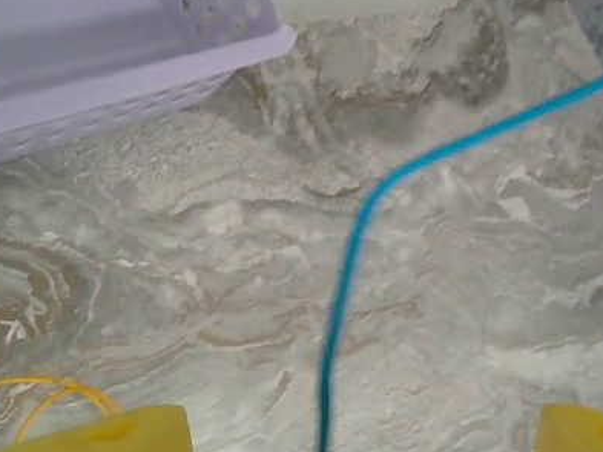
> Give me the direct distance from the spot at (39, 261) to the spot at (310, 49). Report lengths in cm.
20.5 cm
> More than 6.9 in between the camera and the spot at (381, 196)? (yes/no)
yes
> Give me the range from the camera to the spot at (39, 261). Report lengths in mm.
267 mm
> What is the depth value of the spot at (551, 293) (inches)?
17.0 in
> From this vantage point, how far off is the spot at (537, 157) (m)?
0.470 m
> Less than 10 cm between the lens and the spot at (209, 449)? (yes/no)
no
